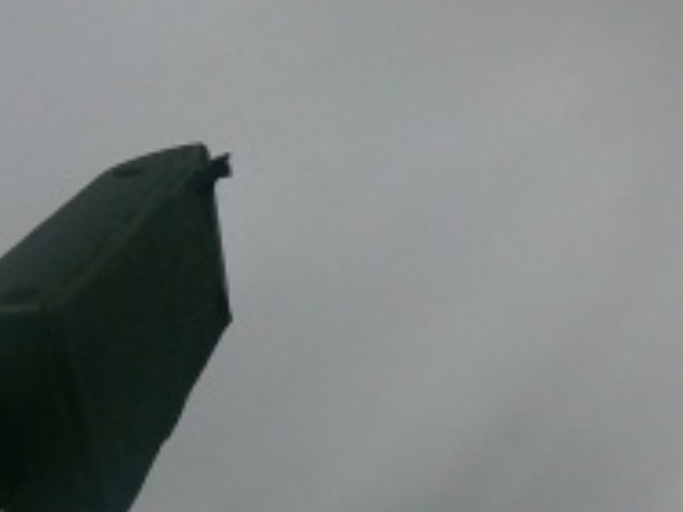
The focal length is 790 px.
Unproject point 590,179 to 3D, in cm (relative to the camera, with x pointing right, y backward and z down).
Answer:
(7.4, -22.6, -2.3)

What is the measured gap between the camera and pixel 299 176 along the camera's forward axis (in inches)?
8.92

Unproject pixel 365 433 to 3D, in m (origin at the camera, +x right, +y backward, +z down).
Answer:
(0.006, -0.184, 0.041)

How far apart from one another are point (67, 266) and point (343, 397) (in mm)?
119

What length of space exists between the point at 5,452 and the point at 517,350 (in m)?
0.141

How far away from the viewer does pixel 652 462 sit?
0.589 feet

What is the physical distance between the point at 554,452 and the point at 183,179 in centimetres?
12.4

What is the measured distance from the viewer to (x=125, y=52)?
25.3 cm

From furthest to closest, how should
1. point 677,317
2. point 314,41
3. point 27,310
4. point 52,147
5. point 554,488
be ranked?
point 314,41 → point 52,147 → point 677,317 → point 554,488 → point 27,310

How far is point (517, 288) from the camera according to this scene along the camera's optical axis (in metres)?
0.206

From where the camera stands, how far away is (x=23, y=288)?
0.075 meters

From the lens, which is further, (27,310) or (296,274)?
(296,274)

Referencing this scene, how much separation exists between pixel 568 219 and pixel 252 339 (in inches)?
3.66

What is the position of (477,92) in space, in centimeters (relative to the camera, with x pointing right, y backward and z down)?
(4.4, -24.6, -5.2)

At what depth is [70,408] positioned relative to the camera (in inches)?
2.97

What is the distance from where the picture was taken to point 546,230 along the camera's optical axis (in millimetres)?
216

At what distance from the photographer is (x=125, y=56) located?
0.251m

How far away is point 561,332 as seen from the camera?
19.8 centimetres

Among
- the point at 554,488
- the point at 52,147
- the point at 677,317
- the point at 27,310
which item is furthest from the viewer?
the point at 52,147

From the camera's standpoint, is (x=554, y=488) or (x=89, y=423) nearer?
(x=89, y=423)

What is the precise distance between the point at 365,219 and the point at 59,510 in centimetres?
14.7

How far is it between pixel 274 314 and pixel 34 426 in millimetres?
126
